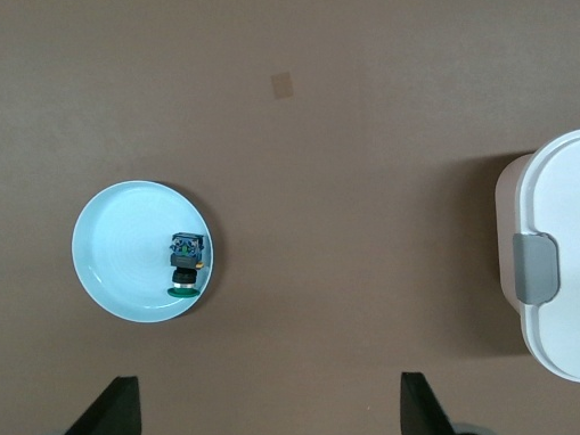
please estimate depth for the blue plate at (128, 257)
0.586 m
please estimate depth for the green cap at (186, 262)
0.546 m
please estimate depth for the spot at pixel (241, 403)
0.601 m
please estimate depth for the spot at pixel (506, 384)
0.561 m
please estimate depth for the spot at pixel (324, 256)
0.562 m
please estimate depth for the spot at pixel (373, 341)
0.571 m
